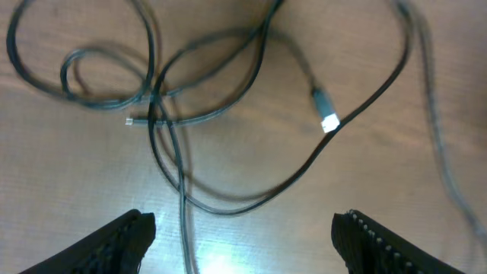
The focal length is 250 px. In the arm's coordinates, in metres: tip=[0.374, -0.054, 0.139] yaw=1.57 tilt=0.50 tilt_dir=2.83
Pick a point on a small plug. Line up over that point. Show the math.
Small plug: at (330, 122)
Spot straight below the gripper: (218, 174)
Error right in the image: about 0.114 m
Error up in the image: about 0.054 m
Image right, in the arm's axes = (cos(yaw), sin(yaw)) = (cos(1.57), sin(1.57)) = (0.001, 1.000)
Image up, in the arm's axes = (-sin(yaw), cos(yaw)) = (-1.000, 0.001)
Move = error right * image right + error up * image up = 0.114 * (0.001, 1.000) + 0.054 * (-1.000, 0.001) = (-0.054, 0.114) m
New position = tip + move = (0.374, -0.054) + (-0.054, 0.114) = (0.320, 0.060) m
Distance to move = sqrt((-0.054)^2 + 0.114^2) = 0.126 m
Lined up already (within 0.02 m)? 0.126 >= 0.02, so no
